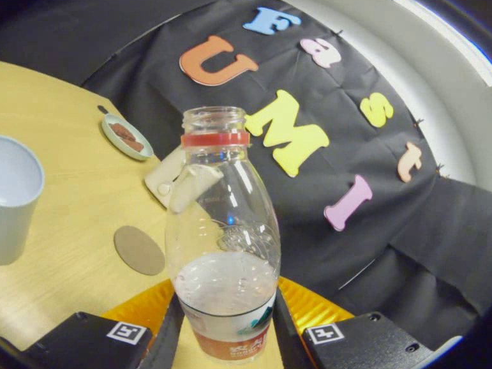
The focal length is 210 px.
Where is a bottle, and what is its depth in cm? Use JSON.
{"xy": [223, 242], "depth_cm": 9.1}
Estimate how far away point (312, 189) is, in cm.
83.3
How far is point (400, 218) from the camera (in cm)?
87.8
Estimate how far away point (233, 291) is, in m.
0.092
